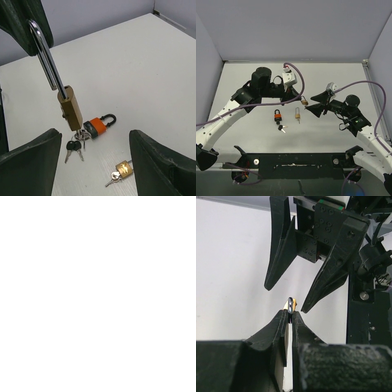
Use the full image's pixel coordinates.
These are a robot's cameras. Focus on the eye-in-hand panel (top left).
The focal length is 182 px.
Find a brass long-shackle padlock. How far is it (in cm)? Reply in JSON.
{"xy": [69, 108], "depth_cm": 13.3}
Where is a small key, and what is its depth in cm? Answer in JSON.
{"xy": [114, 177], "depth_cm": 37.8}
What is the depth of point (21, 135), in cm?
48.5
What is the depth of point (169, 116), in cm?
45.8
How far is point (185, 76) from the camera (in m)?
0.54
